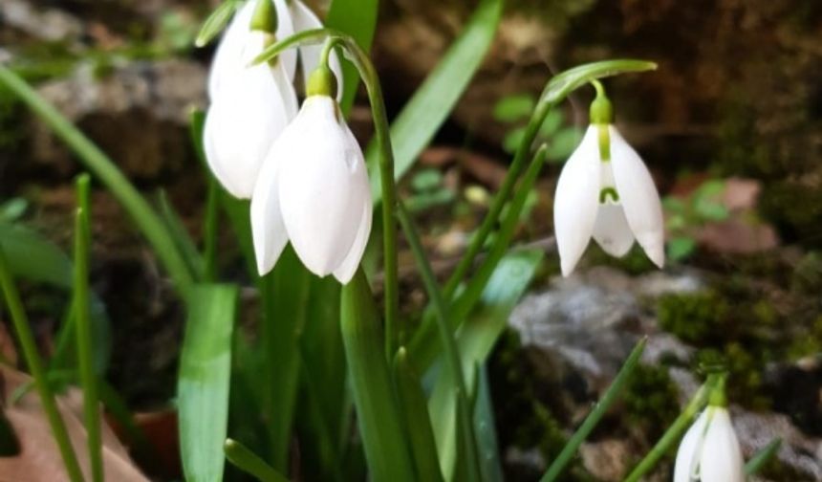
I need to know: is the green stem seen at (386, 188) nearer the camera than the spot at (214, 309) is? yes
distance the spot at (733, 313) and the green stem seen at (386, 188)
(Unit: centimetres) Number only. 10.5
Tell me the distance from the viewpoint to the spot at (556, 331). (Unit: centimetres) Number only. 26.9
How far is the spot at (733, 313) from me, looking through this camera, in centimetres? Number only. 27.0
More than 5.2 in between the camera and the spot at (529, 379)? yes
